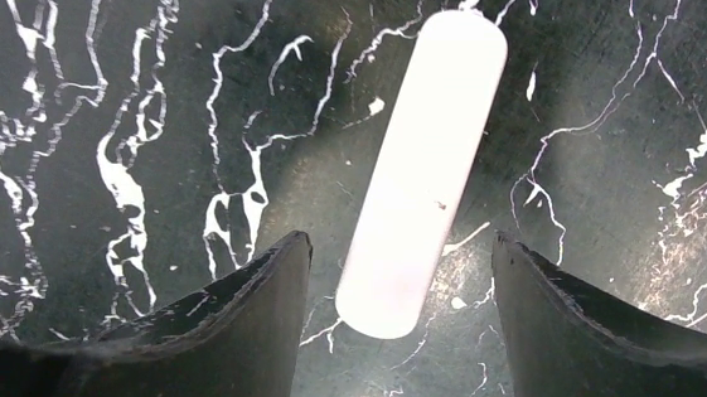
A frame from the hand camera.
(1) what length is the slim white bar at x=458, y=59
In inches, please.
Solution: 4.1 inches
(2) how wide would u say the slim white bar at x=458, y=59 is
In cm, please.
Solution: 2.8 centimetres
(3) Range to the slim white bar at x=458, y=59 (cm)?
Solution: 14.8 centimetres
